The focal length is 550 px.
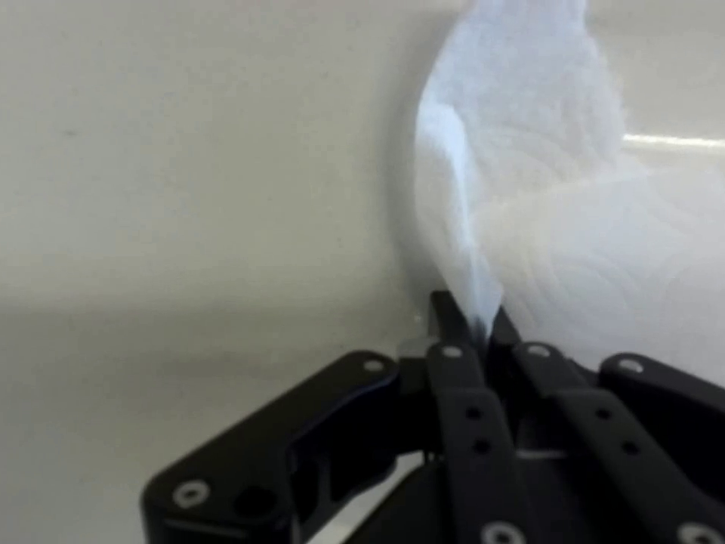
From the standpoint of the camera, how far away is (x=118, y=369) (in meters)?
0.19

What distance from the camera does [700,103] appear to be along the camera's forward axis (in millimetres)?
150

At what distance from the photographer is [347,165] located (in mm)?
159

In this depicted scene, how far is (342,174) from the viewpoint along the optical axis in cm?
16.0

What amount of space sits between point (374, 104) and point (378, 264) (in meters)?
0.05

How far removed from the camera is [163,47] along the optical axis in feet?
0.49

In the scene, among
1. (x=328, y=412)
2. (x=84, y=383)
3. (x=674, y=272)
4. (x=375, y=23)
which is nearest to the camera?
(x=328, y=412)

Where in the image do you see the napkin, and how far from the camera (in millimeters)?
[553, 190], 160 millimeters

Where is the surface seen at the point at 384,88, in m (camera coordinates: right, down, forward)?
(0.006, -0.050, 0.151)

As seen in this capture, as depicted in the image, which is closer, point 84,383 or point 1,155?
point 1,155

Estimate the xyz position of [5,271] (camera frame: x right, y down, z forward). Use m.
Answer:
(-0.112, 0.000, 0.174)

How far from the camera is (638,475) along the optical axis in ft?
0.26

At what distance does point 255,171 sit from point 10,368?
11.1 centimetres

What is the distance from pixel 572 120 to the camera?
151 mm

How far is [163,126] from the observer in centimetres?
15.6

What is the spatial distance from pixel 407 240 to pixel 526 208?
0.118ft

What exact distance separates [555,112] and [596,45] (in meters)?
0.02

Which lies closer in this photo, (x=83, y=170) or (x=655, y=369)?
(x=655, y=369)
